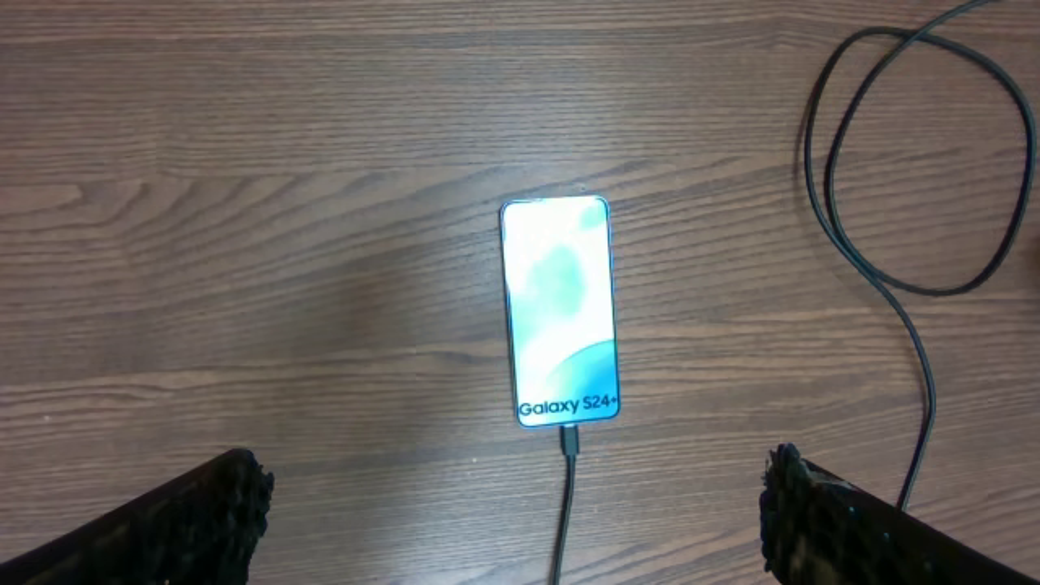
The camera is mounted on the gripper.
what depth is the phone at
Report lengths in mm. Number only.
367
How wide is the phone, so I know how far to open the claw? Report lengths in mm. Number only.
76
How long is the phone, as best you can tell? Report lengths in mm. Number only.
157
